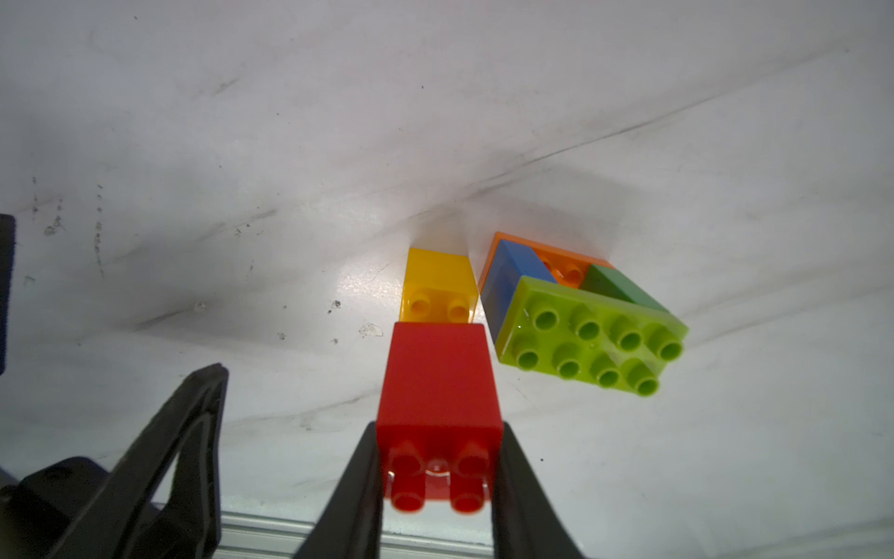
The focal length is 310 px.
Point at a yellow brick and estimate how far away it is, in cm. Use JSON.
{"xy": [438, 285], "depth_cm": 12.7}
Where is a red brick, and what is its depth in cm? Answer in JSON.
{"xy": [438, 378], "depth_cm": 8.4}
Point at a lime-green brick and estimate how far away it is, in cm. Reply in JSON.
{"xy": [594, 334], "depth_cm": 11.0}
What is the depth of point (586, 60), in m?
0.131
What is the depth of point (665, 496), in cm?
24.3
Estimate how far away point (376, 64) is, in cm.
13.1
